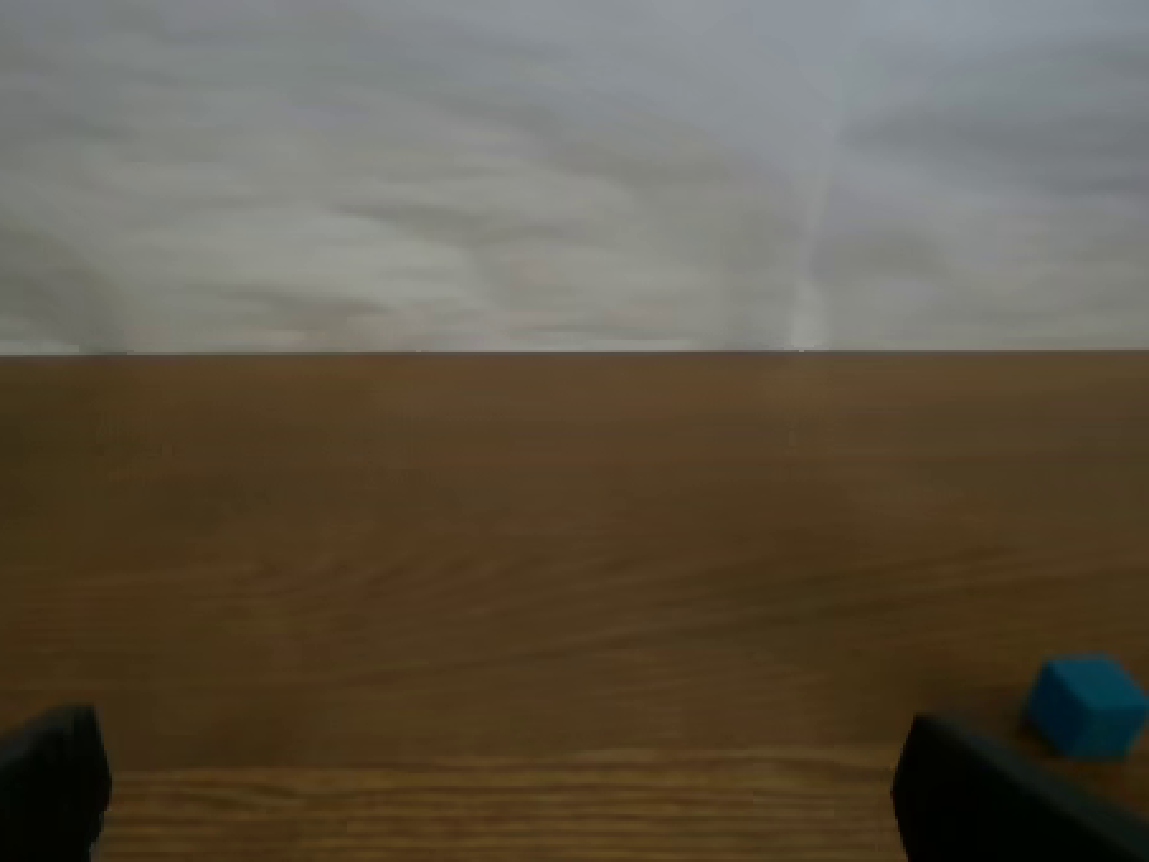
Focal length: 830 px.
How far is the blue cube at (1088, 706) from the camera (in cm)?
30.9
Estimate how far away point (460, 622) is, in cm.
37.5
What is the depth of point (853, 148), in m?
0.577
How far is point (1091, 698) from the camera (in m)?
0.305
